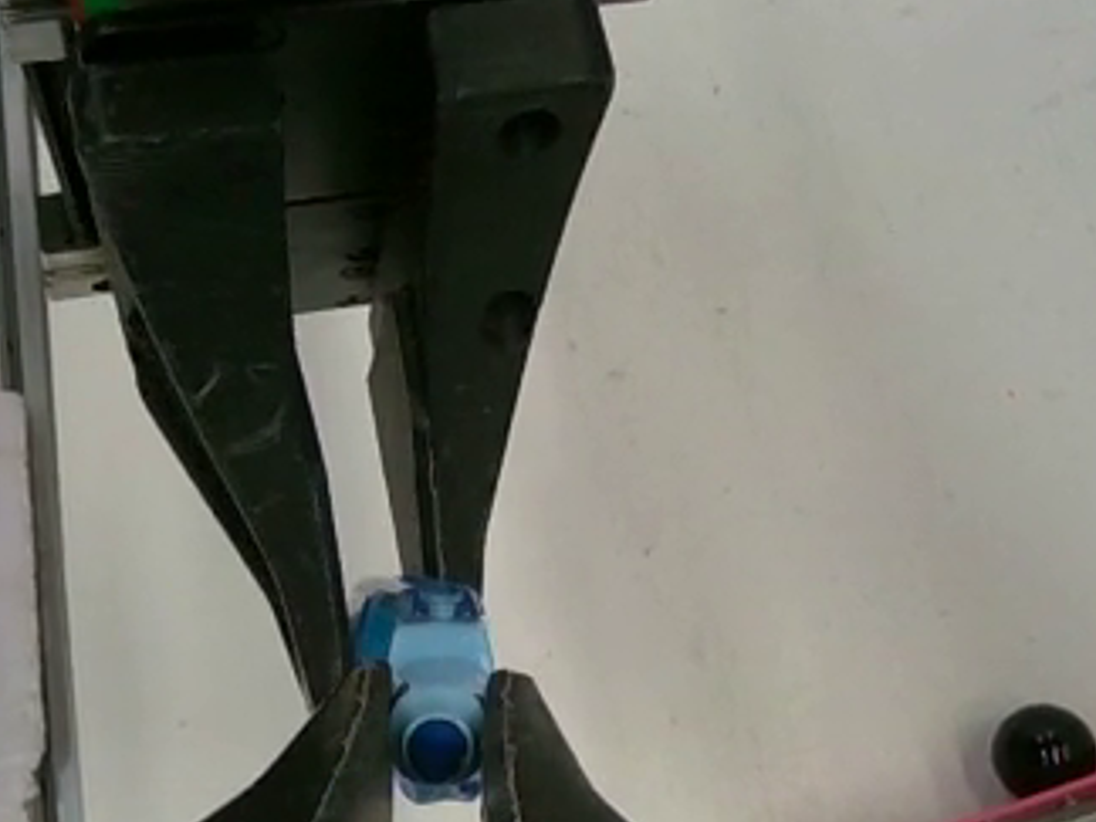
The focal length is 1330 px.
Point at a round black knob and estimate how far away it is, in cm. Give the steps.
Position in the image: (1043, 745)
Opposite edges: (992, 765), (1091, 730)
Size in the image = sqrt((1091 - 992)^2 + (765 - 730)^2) = 105 px
Physical size ≈ 3.0 cm
Depth = focal length * physical size / size in the image = 1330 * 3.0 / 105 = 38.0 cm
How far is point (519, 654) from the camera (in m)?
0.442
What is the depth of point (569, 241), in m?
0.490
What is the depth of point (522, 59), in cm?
15.3
